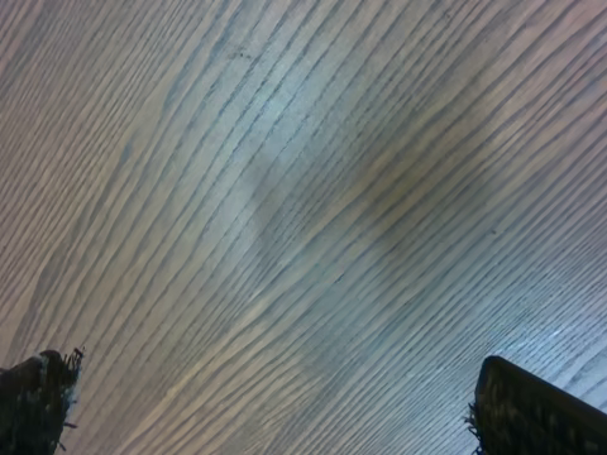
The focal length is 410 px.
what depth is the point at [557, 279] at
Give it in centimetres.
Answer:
23.8 cm
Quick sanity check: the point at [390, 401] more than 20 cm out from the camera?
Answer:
Yep
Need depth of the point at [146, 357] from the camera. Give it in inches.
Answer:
10.8 in
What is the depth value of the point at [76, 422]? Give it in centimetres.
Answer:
29.3 cm
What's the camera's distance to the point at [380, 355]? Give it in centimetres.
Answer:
25.8 cm
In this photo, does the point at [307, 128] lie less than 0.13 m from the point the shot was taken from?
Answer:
Nope
